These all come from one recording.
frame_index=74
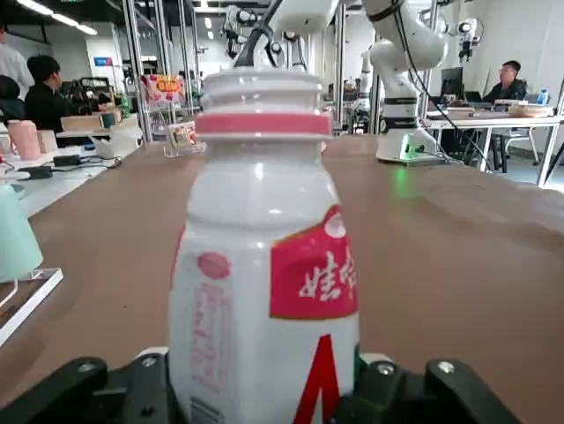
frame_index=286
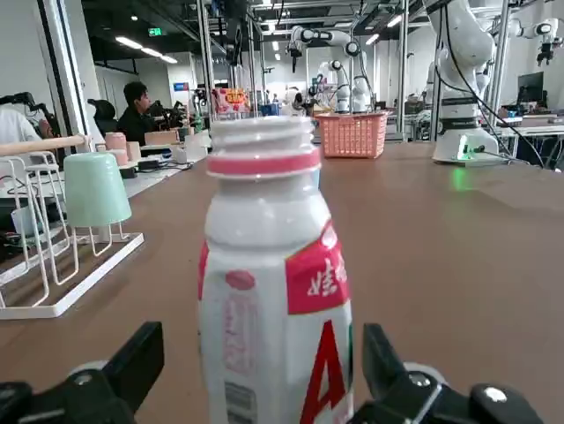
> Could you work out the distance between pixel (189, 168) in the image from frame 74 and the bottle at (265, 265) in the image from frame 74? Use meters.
about 1.102 m
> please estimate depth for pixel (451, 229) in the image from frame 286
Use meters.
about 0.551 m
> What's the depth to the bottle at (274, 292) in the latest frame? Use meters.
about 0.111 m
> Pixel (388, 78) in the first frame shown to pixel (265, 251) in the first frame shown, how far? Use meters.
about 1.161 m
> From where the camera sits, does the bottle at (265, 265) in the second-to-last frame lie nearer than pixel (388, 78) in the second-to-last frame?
yes
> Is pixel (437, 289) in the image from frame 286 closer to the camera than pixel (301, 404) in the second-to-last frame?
no
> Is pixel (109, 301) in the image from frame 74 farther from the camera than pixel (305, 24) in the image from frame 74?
no
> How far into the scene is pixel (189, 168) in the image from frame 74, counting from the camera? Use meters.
about 1.129 m
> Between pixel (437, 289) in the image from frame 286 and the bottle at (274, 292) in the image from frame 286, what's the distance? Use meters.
about 0.325 m
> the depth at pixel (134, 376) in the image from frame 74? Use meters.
about 0.101 m
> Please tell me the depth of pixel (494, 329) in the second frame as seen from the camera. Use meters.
about 0.308 m
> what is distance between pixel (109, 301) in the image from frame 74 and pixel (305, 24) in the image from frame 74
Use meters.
about 0.697 m
